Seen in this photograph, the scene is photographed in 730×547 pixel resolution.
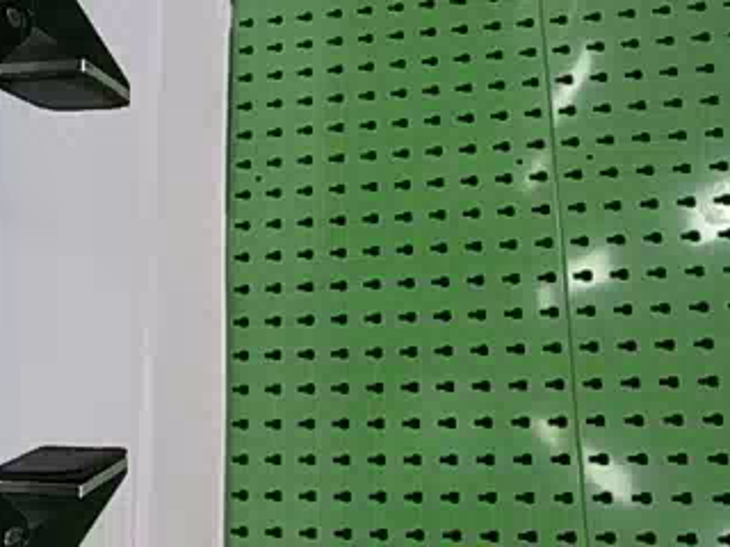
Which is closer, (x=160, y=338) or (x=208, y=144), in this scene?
(x=160, y=338)

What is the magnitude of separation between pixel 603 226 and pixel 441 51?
378 mm

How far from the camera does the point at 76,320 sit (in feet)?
1.47

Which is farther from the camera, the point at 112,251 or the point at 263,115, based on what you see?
the point at 263,115

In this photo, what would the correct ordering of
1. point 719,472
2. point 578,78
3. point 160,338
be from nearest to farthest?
point 160,338, point 719,472, point 578,78

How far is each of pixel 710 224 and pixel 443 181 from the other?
389mm

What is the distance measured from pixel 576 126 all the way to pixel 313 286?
0.47 metres

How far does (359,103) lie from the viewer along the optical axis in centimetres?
80.4

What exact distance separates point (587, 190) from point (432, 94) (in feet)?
0.93

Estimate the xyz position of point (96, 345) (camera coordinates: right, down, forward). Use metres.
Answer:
(-0.263, 0.071, 0.477)

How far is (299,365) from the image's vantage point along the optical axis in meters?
0.75

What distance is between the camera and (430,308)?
738 mm

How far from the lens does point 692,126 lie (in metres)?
0.74

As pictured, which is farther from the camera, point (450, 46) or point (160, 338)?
point (450, 46)

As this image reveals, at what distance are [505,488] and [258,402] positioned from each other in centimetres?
37.8

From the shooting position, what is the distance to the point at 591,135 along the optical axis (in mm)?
752

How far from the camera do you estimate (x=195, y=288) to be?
0.68 m

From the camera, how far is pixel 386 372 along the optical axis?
2.398ft

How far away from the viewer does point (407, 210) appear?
76.6 cm

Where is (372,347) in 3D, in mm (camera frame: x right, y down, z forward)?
(12, 111, 739)

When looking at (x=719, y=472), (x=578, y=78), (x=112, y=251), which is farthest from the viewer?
(x=578, y=78)

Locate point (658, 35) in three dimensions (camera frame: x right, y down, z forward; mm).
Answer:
(455, -371, 764)

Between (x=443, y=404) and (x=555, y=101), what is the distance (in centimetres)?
49.6
